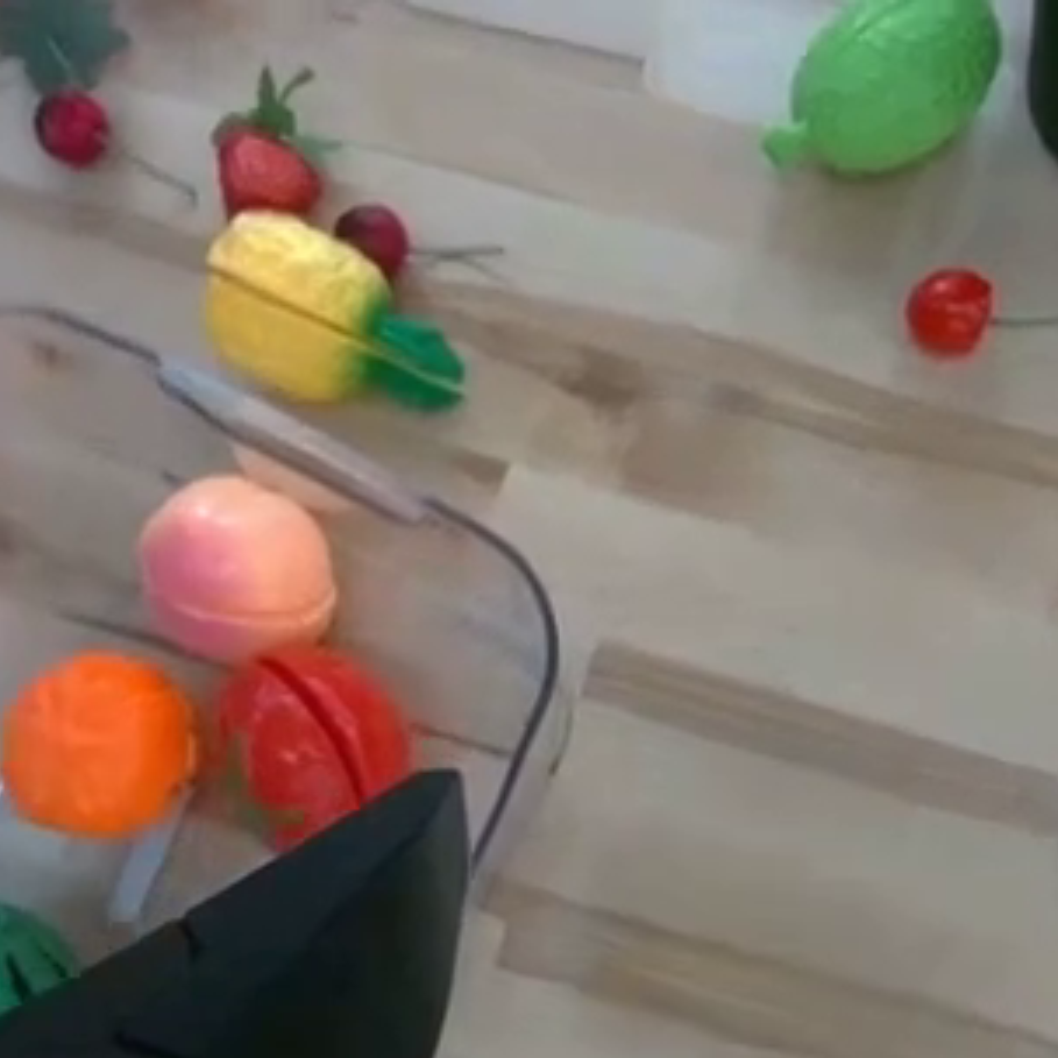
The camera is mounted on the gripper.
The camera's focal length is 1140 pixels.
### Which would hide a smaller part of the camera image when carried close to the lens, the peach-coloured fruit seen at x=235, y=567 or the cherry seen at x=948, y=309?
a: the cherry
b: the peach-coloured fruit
a: the cherry

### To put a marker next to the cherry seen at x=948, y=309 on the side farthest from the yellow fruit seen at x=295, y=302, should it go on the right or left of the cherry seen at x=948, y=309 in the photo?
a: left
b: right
b: right

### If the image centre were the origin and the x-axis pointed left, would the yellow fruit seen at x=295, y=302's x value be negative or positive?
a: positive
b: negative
a: positive

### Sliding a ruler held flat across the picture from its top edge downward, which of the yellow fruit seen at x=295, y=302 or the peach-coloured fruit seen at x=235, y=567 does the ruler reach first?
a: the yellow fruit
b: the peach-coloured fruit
a: the yellow fruit

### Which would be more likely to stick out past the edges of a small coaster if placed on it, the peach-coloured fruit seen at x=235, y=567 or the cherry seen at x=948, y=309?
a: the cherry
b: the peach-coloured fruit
b: the peach-coloured fruit

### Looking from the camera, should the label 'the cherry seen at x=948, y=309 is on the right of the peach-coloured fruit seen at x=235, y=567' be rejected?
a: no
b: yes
a: no

